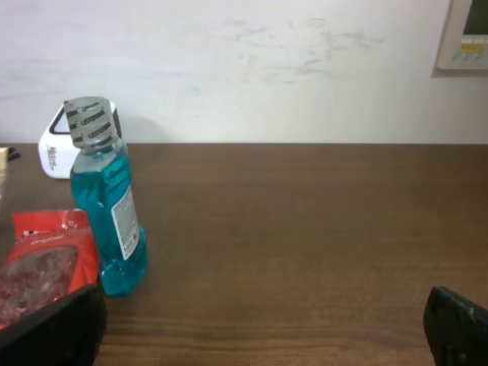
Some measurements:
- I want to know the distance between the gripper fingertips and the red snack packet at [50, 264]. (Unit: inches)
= 10.8
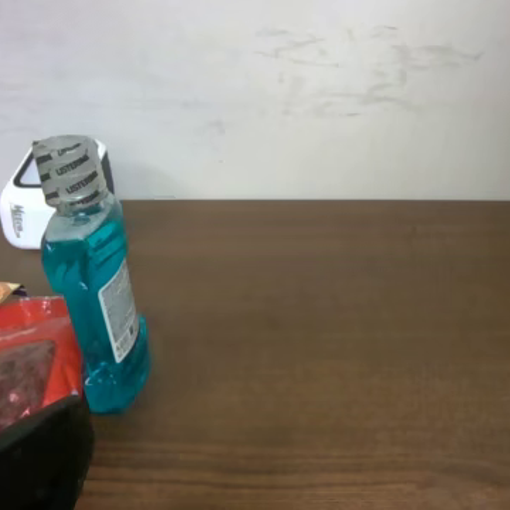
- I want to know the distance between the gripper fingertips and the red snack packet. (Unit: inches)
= 10.7
